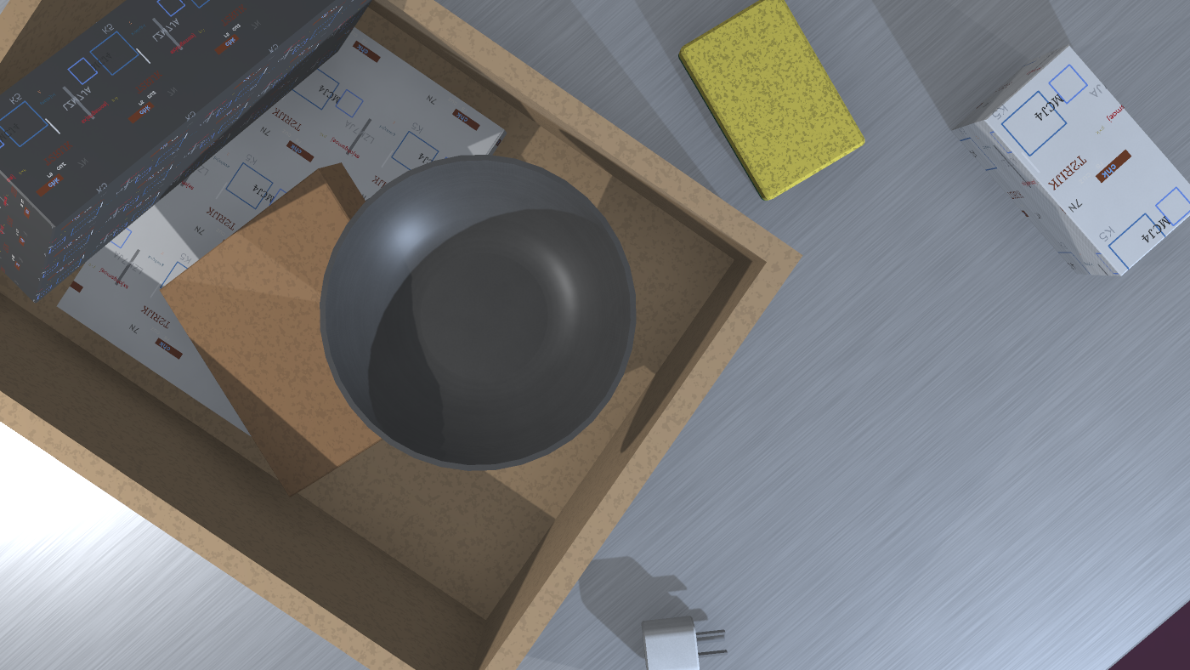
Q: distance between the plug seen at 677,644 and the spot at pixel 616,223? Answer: 260 millimetres
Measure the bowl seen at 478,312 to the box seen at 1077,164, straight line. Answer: 349 millimetres
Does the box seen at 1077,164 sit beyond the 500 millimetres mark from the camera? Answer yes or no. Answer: Yes
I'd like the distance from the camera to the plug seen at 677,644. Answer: 897 millimetres
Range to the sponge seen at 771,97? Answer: 882 millimetres
